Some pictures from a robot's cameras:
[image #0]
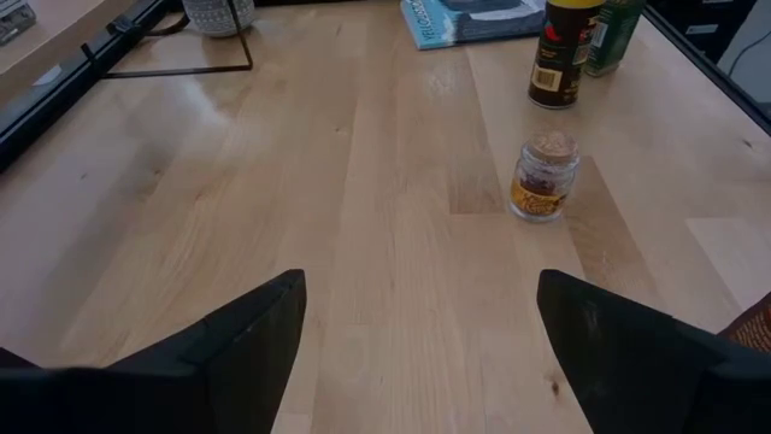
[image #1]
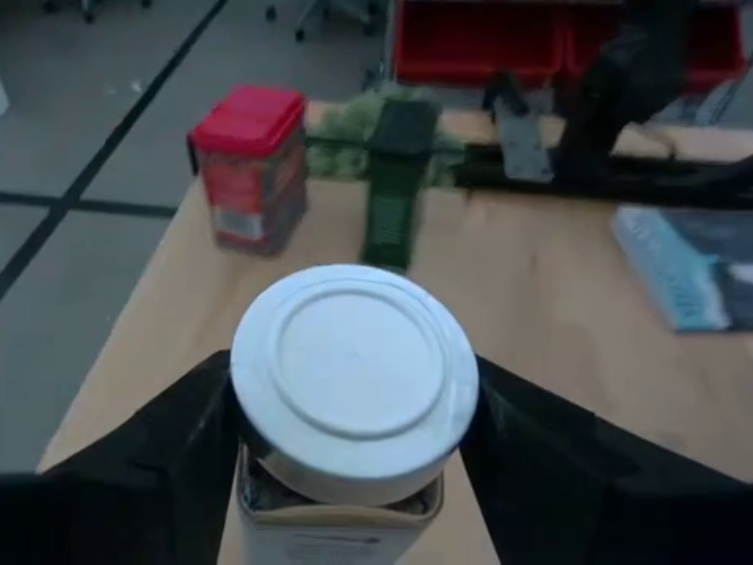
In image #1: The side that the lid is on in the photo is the left.
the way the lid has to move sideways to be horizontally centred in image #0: left.
